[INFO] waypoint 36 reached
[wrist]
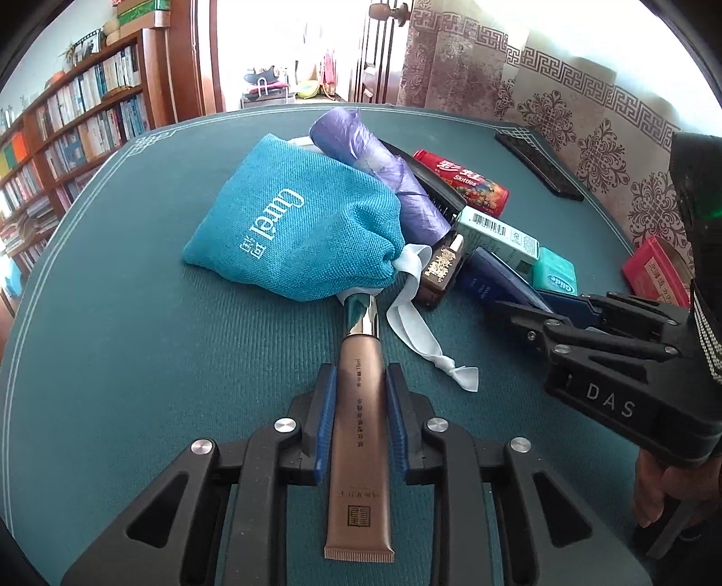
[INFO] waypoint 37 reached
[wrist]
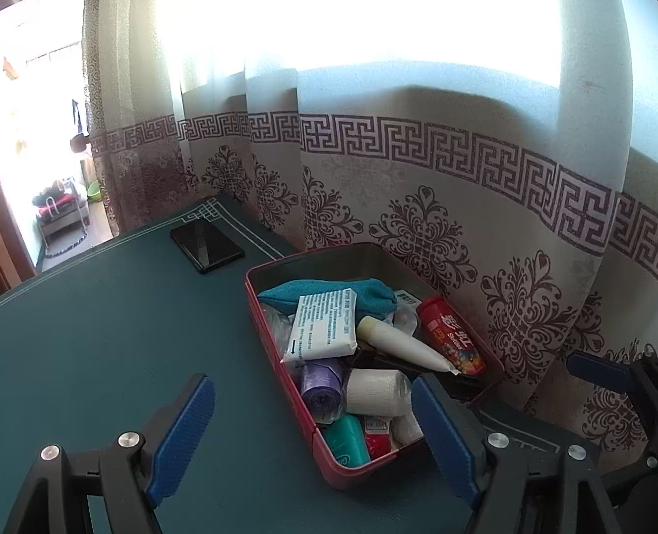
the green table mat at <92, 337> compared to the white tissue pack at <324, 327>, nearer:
the white tissue pack
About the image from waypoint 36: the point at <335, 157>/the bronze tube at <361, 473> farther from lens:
the point at <335, 157>
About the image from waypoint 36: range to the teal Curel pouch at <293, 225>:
0.137m
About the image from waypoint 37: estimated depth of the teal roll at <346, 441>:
0.200m
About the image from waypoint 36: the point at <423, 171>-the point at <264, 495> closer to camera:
the point at <264, 495>
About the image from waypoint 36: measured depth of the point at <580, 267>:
0.202m
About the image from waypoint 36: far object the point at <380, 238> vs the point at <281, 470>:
the point at <380, 238>
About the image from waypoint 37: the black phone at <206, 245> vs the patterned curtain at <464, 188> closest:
the patterned curtain
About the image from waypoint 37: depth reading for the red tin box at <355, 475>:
0.166m
